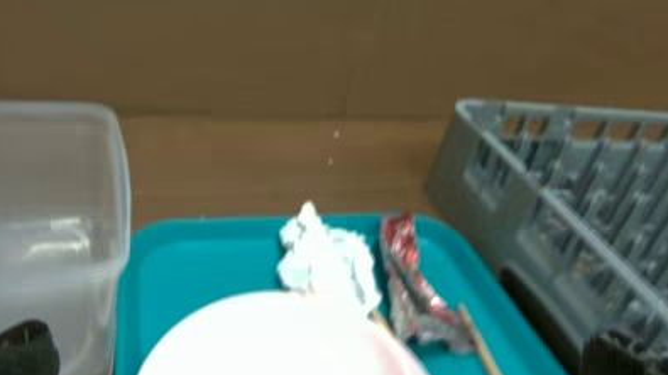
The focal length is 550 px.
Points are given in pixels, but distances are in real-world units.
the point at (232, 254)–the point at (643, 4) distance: 0.690m
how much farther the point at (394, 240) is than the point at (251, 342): 0.122m
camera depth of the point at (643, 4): 0.774m
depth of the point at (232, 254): 0.458m
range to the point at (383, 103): 0.728m
